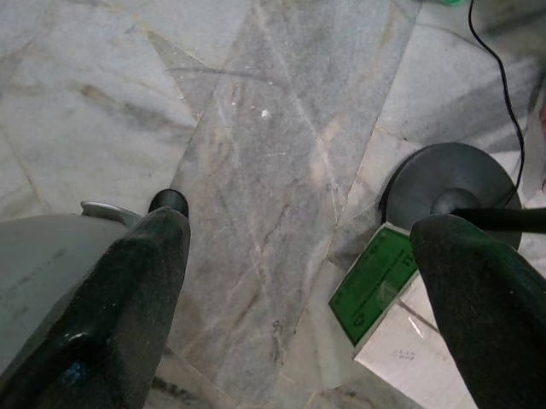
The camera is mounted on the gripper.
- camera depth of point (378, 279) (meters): 0.551
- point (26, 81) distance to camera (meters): 0.593
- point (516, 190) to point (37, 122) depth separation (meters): 0.108
